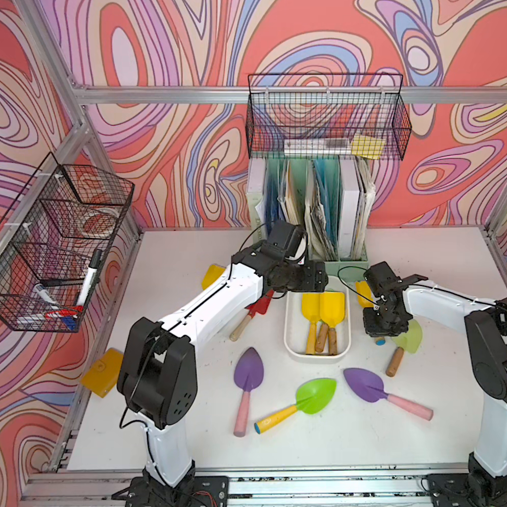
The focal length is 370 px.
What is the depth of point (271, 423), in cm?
82.3
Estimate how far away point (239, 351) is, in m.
0.951
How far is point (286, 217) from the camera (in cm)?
99.3
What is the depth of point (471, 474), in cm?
67.3
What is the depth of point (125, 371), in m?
0.501
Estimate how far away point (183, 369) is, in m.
0.470
